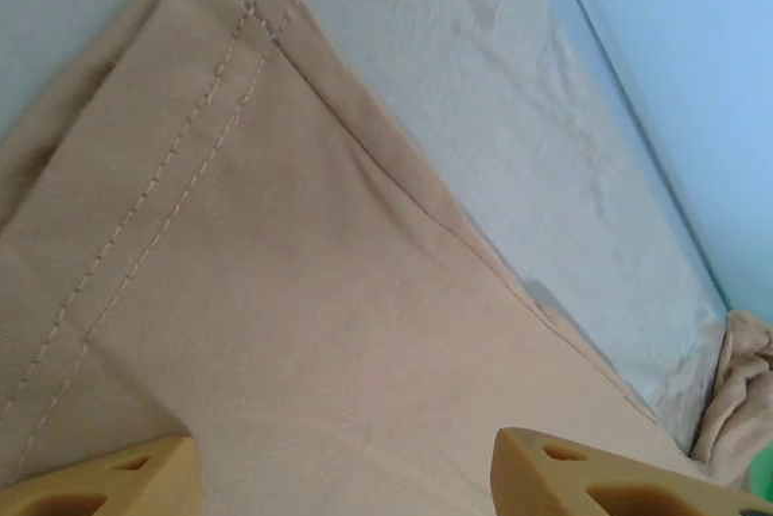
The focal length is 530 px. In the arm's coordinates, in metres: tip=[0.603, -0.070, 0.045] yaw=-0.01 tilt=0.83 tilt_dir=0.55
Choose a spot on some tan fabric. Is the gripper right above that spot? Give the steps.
Tan fabric: pixel (735, 434)
Going straight down, the gripper lands at: (271, 423)
Error right in the image: about 0.378 m
Error up in the image: about -0.095 m
Image right, in the arm's axes = (cos(yaw), sin(yaw)) = (cos(-0.01), sin(-0.01)) = (1.000, -0.010)
Image up, in the arm's axes = (-sin(yaw), cos(yaw)) = (0.010, 1.000)
Move = error right * image right + error up * image up = 0.378 * (1.000, -0.010) + (-0.095) * (0.010, 1.000) = (0.377, -0.099) m
Goal = tip + move = (0.603, -0.070) + (0.377, -0.099) = (0.980, -0.169) m
Length of the move = sqrt(0.377^2 + (-0.099)^2) = 0.390 m
Lined up (within 0.02 m)? 0.390 >= 0.02, so no
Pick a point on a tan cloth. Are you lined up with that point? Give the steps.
Tan cloth: pixel (205, 247)
Going straight down, the gripper lands at: (271, 423)
Error right in the image: about -0.015 m
Error up in the image: about 0.037 m
Image right, in the arm's axes = (cos(yaw), sin(yaw)) = (cos(-0.01), sin(-0.01)) = (1.000, -0.010)
Image up, in the arm's axes = (-sin(yaw), cos(yaw)) = (0.010, 1.000)
Move = error right * image right + error up * image up = -0.015 * (1.000, -0.010) + 0.037 * (0.010, 1.000) = (-0.015, 0.037) m
Goal = tip + move = (0.603, -0.070) + (-0.015, 0.037) = (0.588, -0.033) m
Length of the move = sqrt((-0.015)^2 + 0.037^2) = 0.040 m
Lined up (within 0.02 m)? 0.040 >= 0.02, so no
